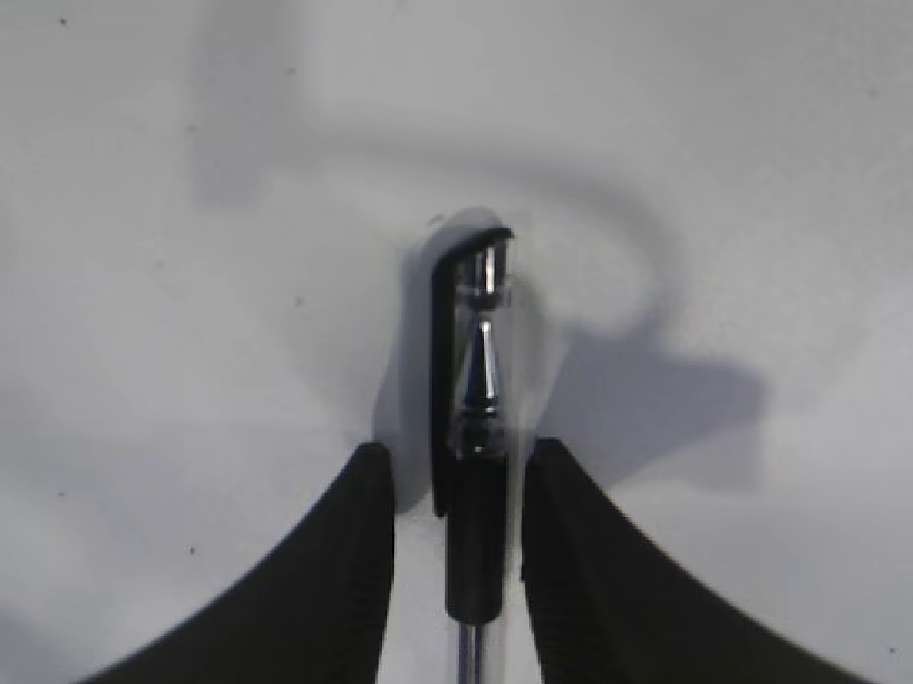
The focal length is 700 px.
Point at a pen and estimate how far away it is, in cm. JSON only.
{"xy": [471, 284], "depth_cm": 10.8}
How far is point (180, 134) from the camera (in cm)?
11.2
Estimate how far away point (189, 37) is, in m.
0.108
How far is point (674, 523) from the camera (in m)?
0.123
